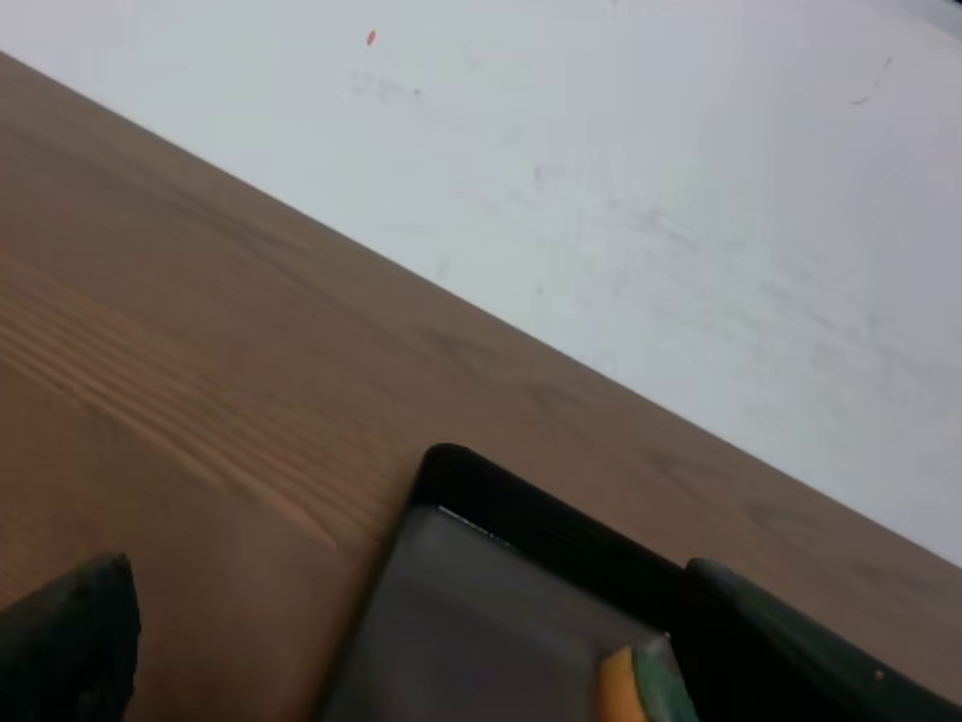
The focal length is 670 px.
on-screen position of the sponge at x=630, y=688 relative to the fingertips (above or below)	Below.
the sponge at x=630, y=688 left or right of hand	Right.
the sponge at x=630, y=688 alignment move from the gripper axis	Right by 0.101 metres, down by 0.194 metres.
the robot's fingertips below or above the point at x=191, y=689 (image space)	Above.
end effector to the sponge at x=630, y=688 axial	0.131 metres.
